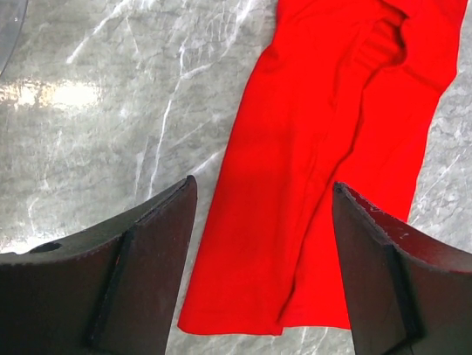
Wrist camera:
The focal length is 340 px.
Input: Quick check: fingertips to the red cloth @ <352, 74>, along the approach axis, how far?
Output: Roughly 0.21 m.
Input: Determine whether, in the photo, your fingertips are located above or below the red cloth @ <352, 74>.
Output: Below.
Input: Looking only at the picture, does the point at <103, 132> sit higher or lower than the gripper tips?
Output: Higher.
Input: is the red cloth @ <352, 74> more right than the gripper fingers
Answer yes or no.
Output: Yes.
